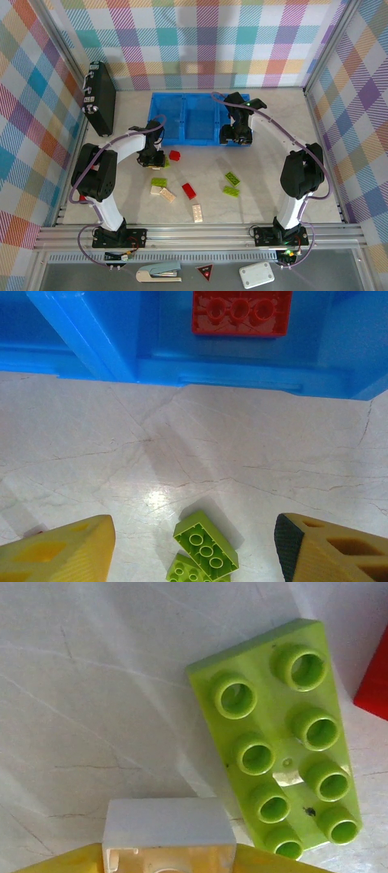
the cream brick seen at <167, 828> depth from viewpoint: 81 mm
closest to lens, the surface at <137, 626> or the surface at <367, 812>: the surface at <137, 626>
line length the surface at <137, 626> to the cream brick seen at <167, 828>: 51 mm
depth reading for the lime brick seen at <282, 755>: 83 mm
sensor-to-surface at <31, 637> distance: 73 mm
the surface at <159, 787> distance from viewpoint: 93 mm
distance camera to the surface at <66, 719>: 82 mm
